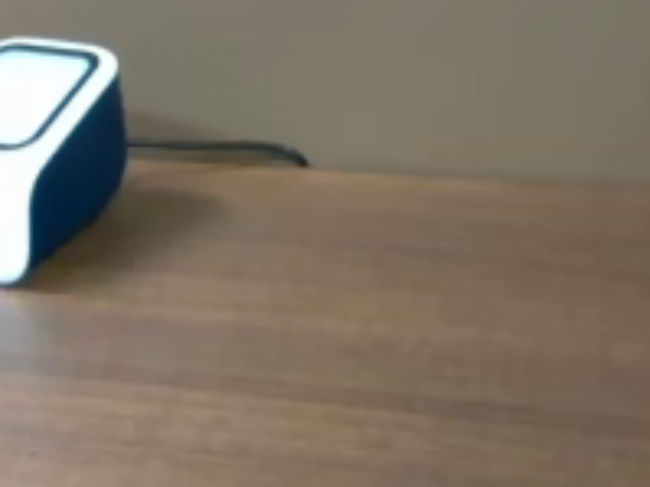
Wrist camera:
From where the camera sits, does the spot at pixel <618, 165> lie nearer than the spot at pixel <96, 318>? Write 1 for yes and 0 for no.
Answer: 0
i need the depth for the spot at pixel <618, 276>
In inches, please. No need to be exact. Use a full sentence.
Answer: The spot at pixel <618, 276> lies at roughly 21 inches from the camera.
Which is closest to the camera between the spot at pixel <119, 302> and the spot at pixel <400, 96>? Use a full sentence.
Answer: Checking the spot at pixel <119, 302> against the spot at pixel <400, 96>, the one with less depth is the spot at pixel <119, 302>.
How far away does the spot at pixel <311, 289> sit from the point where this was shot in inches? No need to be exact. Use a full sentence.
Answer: From where the picture was taken, the spot at pixel <311, 289> is about 20 inches away.
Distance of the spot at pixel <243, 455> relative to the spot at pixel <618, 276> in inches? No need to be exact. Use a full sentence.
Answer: The direct distance between the spot at pixel <618, 276> and the spot at pixel <243, 455> works out to 9 inches.
